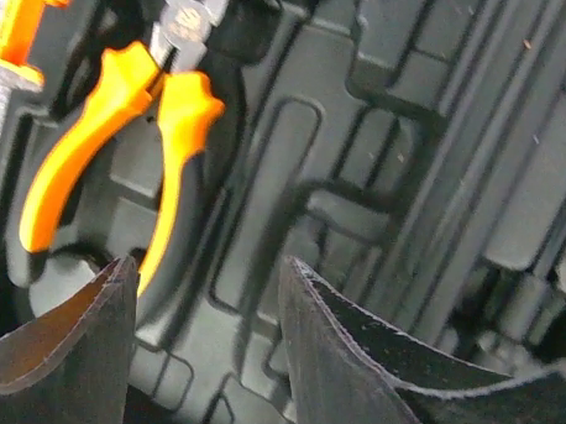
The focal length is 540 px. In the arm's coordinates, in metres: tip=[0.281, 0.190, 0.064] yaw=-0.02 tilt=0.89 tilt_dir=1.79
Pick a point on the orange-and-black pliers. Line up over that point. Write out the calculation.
Orange-and-black pliers: pixel (151, 69)
Going straight down, the gripper lands at: (245, 250)
Gap right in the image ≈ -0.024 m
Gap up in the image ≈ 0.061 m
Image right, in the arm's axes = (cos(yaw), sin(yaw)) = (cos(-0.02), sin(-0.02)) = (1.000, -0.020)
Image up, in the arm's axes = (-sin(yaw), cos(yaw)) = (0.020, 1.000)
Move = gap right × image right + gap up × image up = -0.024 × (1.000, -0.020) + 0.061 × (0.020, 1.000) = (-0.023, 0.061) m
Target = tip + move = (0.281, 0.190) + (-0.023, 0.061) = (0.258, 0.251) m
Distance to move = √((-0.023)² + 0.061²) = 0.065 m
Already lined up (within 0.02 m)? 0.065 ≥ 0.02, so no
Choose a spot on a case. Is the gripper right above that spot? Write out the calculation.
Case: pixel (467, 63)
Going straight down, the gripper lands at: (245, 250)
Gap right in the image ≈ 0.070 m
Gap up in the image ≈ 0.058 m
Image right, in the arm's axes = (cos(yaw), sin(yaw)) = (cos(-0.02), sin(-0.02)) = (1.000, -0.020)
Image up, in the arm's axes = (-sin(yaw), cos(yaw)) = (0.020, 1.000)
Move = gap right × image right + gap up × image up = 0.070 × (1.000, -0.020) + 0.058 × (0.020, 1.000) = (0.071, 0.057) m
Target = tip + move = (0.281, 0.190) + (0.071, 0.057) = (0.352, 0.247) m
Distance to move = √(0.071² + 0.057²) = 0.091 m
Lined up (within 0.02 m)? 0.091 ≥ 0.02, so no
